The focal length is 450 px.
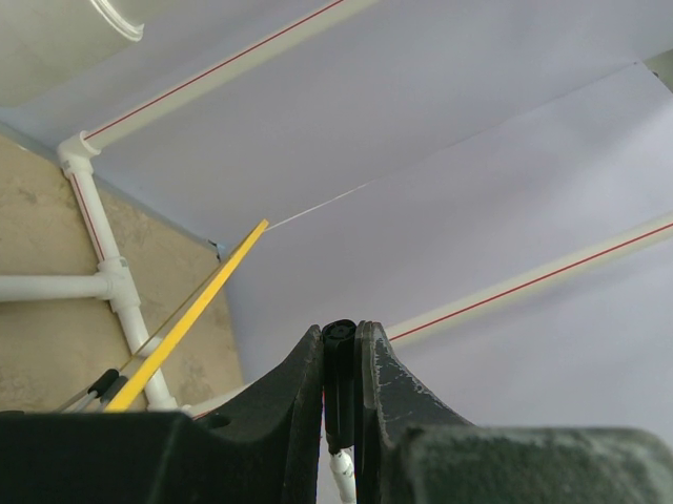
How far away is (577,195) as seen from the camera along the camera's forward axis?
0.77m

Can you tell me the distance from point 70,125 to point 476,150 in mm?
674

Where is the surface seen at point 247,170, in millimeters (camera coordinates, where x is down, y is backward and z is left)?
(-140, -791, 150)

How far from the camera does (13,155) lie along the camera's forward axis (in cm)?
55.1

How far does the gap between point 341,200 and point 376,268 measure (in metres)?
0.17

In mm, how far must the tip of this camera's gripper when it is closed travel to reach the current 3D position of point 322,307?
738

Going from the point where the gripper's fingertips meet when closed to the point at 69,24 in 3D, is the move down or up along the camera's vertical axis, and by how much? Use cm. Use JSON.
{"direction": "up", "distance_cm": 10.4}

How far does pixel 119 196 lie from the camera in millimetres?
718

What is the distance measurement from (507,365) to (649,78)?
1.970 ft

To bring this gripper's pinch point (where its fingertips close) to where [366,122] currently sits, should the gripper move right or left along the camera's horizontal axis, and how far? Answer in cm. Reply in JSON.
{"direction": "right", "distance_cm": 4.8}

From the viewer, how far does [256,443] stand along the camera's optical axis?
4.3 cm

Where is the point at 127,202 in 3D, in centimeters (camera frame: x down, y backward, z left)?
(-7.8, -73.3, 32.5)

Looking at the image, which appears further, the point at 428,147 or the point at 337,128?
the point at 428,147

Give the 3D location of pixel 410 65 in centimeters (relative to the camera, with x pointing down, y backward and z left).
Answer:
(-28.1, -67.4, -11.3)

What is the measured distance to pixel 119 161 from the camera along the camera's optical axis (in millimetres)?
690

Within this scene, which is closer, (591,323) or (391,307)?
(591,323)

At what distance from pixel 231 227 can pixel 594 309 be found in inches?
27.07

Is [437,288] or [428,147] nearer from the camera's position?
[437,288]

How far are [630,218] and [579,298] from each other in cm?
16.5

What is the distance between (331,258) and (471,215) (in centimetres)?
28.5

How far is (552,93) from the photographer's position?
0.83m

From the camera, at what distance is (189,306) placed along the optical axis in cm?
24.0

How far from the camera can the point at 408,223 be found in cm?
87.4

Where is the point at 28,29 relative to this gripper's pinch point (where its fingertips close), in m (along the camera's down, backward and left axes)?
(-0.102, -0.016, 0.110)

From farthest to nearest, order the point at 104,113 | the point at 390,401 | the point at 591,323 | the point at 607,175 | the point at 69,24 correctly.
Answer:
the point at 607,175
the point at 591,323
the point at 104,113
the point at 69,24
the point at 390,401

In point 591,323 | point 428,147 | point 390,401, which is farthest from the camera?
point 428,147

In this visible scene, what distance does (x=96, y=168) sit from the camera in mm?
689
